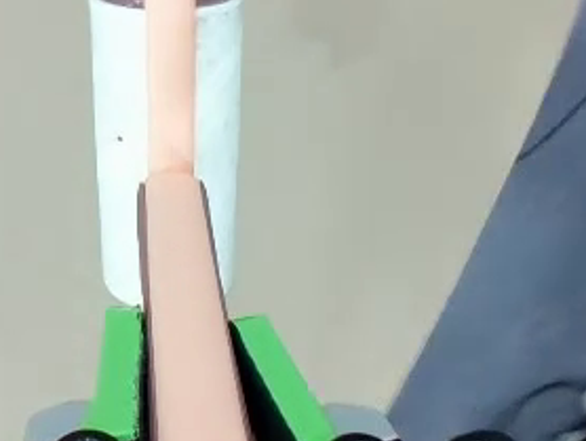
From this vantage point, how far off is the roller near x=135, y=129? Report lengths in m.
The roller near x=135, y=129 sits about 0.197 m away.
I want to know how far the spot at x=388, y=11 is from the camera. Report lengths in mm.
Roughly 428 mm from the viewpoint.
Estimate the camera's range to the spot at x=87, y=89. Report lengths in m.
Looks like 0.421 m.
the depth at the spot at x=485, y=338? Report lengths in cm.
Roughly 148.7 cm from the viewpoint.
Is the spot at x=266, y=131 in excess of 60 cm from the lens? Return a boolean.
False
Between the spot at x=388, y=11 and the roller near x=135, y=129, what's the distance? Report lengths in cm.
It's about 26.8 cm.
